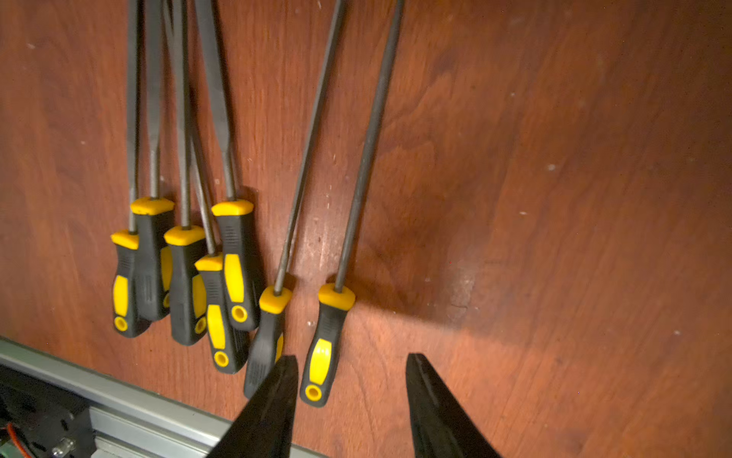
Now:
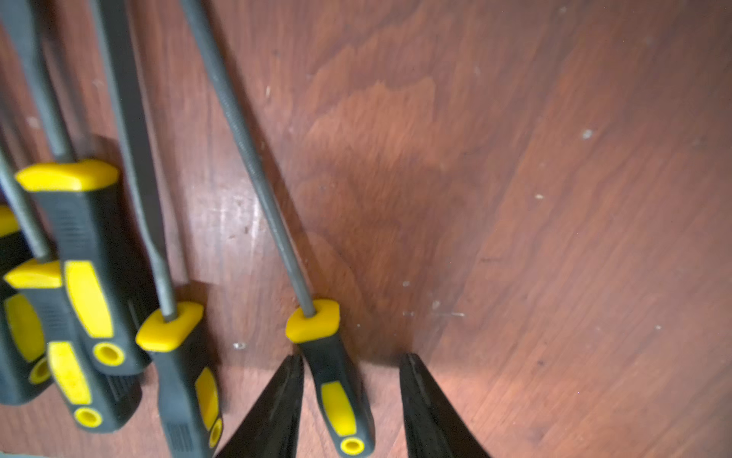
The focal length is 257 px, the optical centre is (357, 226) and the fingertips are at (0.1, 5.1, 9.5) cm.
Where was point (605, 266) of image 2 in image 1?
[599, 269]
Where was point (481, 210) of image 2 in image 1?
[478, 223]
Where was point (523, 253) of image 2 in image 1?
[519, 256]
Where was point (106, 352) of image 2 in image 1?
[238, 312]
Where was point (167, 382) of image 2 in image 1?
[265, 336]
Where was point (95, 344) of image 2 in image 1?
[233, 306]
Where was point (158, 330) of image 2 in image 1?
[270, 299]
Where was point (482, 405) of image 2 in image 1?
[509, 401]
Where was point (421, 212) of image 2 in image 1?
[433, 226]
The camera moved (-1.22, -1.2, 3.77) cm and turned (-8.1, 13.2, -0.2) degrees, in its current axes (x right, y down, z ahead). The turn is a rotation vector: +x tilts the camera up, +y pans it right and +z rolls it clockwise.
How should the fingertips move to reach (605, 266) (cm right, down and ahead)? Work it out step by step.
Match in image 1: (599, 269)
Lens distortion: small
With the camera's turn undone = (599, 269) rotated by (8.1, -13.2, 0.2) degrees = (504, 229)
Shift in x = 504 − 605 = -101 px
Pixels from centre = 504 − 357 = 147 px
Depth = (focal length × move right − pixels from centre × move ahead) / shift = (257 × (-1.22) − 147 × 3.77) / (-101) = (-313.54 − 554.19) / (-101) = -867.73 / (-101) = 8.6 cm
Right of the camera = (x − centre x) × depth / focal length = (605 − 357) × 8.6 / 257 = 8.3 cm
Down from the camera = (y − centre y) × depth / focal length = (266 − 226) × 8.6 / 257 = 1.3 cm
Offset = (right, down, depth) − fingertips = (8.3, 1.3, 8.6) − (0.1, 5.1, 9.5) = (8.2, -3.8, -0.9) cm
Would closing now pinch that exact spot? no
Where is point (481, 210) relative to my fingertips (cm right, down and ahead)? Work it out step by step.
Match in image 1: (478, 223)
Lens distortion: small
With the camera's turn undone = (478, 223) rotated by (8.1, -13.2, 0.2) degrees = (413, 188)
Shift in x = 413 − 481 = -68 px
Pixels from centre = 413 − 357 = 56 px
Depth = (focal length × move right − pixels from centre × move ahead) / shift = (257 × (-1.22) − 56 × 3.77) / (-68) = (-313.54 − 211.12) / (-68) = -524.66 / (-68) = 7.7 cm
Right of the camera = (x − centre x) × depth / focal length = (481 − 357) × 7.7 / 257 = 3.7 cm
Down from the camera = (y − centre y) × depth / focal length = (210 − 226) × 7.7 / 257 = -0.5 cm
Offset = (right, down, depth) − fingertips = (3.7, -0.5, 7.7) − (0.1, 5.1, 9.5) = (3.6, -5.6, -1.8) cm
Would closing now pinch that exact spot? no
